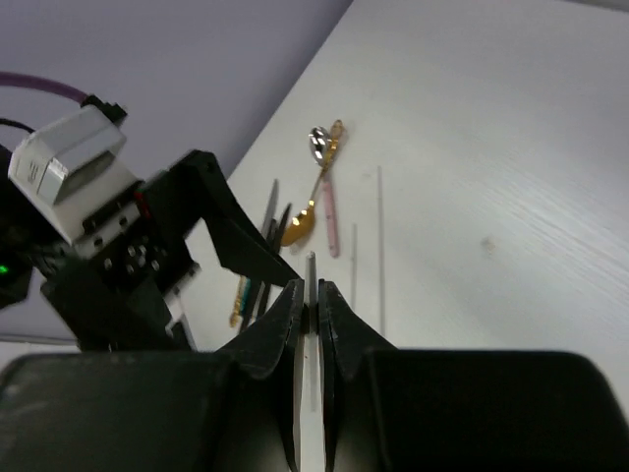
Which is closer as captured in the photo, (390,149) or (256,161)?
(390,149)

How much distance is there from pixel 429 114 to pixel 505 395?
51.3cm

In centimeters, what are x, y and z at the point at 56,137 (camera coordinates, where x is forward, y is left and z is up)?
(18.0, 12.0, 4.6)

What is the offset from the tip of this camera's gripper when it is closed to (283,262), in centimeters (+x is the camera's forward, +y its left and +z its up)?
(14.1, 2.1, 0.0)

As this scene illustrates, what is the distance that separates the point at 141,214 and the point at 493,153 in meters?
0.365

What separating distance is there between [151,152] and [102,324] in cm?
57.6

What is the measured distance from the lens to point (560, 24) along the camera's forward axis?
1.377 feet

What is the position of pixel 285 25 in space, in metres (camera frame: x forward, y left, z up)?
(0.680, 0.045, 0.370)

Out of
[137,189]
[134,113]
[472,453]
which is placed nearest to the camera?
[472,453]

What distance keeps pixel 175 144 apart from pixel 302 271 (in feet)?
1.196

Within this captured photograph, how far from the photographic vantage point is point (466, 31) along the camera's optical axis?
1.637 feet

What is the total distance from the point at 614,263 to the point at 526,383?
37.8 centimetres

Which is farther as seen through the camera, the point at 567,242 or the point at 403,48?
the point at 403,48

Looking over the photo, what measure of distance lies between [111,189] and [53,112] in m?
0.505

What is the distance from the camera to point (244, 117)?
749 millimetres

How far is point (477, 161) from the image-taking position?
0.434m

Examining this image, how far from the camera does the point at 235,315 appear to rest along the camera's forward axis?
0.623 meters

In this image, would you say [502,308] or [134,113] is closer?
[502,308]

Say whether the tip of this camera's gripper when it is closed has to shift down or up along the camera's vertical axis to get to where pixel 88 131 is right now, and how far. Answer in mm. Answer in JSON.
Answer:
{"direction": "up", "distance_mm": 71}

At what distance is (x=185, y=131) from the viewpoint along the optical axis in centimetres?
71.4

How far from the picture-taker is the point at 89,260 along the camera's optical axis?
0.691 ft

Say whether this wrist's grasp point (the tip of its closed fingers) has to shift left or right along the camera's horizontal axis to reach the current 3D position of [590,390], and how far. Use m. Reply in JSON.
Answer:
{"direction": "right", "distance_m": 0.023}

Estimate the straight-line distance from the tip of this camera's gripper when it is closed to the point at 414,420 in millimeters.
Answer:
117

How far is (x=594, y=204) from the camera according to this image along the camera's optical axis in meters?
0.347

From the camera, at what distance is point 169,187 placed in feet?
0.827

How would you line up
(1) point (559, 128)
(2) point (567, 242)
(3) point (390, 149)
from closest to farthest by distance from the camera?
(2) point (567, 242) < (1) point (559, 128) < (3) point (390, 149)

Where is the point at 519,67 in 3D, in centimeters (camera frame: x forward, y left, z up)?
(43.5, -23.7, 19.0)
